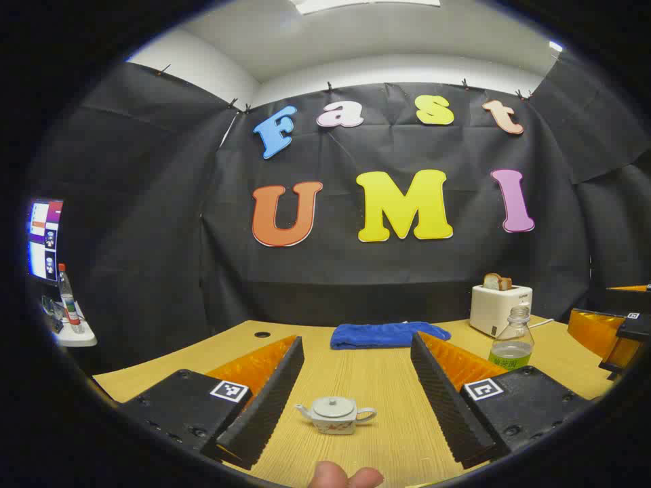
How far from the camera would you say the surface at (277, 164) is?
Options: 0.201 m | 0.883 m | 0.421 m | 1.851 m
0.883 m
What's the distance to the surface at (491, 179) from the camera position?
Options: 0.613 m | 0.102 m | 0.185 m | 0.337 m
0.613 m
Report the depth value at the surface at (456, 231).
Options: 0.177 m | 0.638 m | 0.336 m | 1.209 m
0.638 m
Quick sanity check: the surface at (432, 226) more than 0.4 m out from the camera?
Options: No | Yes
Yes
